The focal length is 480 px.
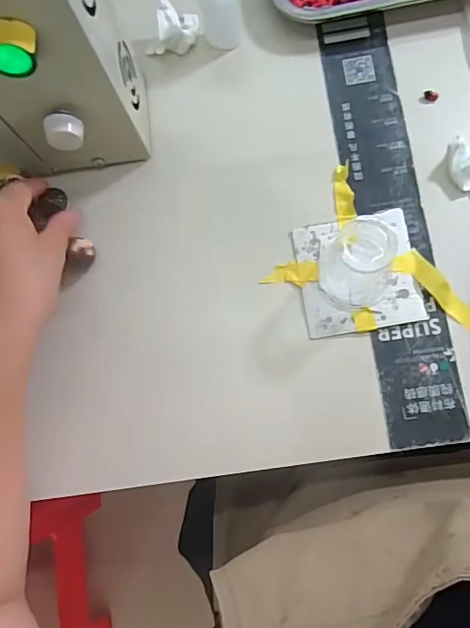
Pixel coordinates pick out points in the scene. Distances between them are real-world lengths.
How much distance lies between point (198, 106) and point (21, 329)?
0.250m

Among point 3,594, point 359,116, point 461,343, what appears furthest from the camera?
point 359,116

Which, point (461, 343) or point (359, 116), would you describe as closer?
point (461, 343)

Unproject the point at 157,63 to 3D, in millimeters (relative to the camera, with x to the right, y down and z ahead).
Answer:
(-68, -222, 439)

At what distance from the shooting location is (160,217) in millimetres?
422

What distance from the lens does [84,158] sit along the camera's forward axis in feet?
1.370

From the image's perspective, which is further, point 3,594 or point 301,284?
point 301,284

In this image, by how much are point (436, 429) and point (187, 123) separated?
33.1cm

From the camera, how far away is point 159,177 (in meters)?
0.429

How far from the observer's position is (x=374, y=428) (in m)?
0.354

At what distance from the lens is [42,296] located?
34.0 cm

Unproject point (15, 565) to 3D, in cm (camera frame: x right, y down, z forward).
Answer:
(-14.5, 16.6, 31.8)

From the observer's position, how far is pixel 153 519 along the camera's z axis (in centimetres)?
115.4

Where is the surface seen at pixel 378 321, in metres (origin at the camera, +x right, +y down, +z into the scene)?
(0.110, 0.005, 0.363)

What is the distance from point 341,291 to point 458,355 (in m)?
0.101

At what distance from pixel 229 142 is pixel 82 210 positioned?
14.2 centimetres

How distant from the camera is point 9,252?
0.328 meters

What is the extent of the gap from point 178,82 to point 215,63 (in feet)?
0.124

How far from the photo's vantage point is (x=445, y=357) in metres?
0.356

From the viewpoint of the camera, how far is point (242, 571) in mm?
271

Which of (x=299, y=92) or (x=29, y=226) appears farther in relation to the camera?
(x=299, y=92)

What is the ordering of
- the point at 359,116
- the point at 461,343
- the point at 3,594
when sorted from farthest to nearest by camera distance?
1. the point at 359,116
2. the point at 461,343
3. the point at 3,594

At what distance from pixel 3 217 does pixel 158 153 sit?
155 millimetres
